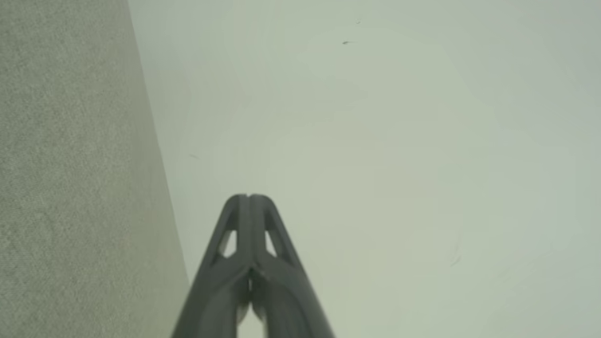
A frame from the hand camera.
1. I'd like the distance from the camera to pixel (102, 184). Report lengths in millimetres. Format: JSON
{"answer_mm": 276}
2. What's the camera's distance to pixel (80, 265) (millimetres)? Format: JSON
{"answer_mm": 229}
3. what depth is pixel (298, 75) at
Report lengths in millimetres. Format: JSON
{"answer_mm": 577}
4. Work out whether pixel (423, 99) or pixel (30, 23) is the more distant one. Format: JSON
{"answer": "pixel (423, 99)"}
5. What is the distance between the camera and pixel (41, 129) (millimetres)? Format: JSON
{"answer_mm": 197}
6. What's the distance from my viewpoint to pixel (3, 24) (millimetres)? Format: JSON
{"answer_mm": 171}
